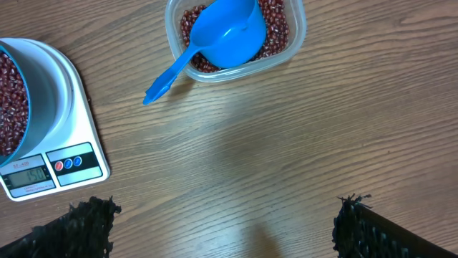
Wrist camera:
<question>In the gripper's own frame, where vertically is the blue handled scoop seen at [225, 36] compared with the gripper's line of pointing? Answer in cm. Return JSON. Count up as positive.</question>
<answer>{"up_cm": 5.7}</answer>
<question>The scale seen at [58, 161]: left or right of the hand? Return JSON.</question>
<answer>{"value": "left"}</answer>
<question>how far left or right do the fingers have to go to be in line with the bowl seen at [14, 93]
Answer in cm. Return JSON. Use signs: + is left.</question>
<answer>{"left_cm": 26.4}</answer>
<question>Quick one: depth of the bowl seen at [14, 93]? Answer in cm. Return JSON.</question>
<answer>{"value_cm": 28.5}</answer>
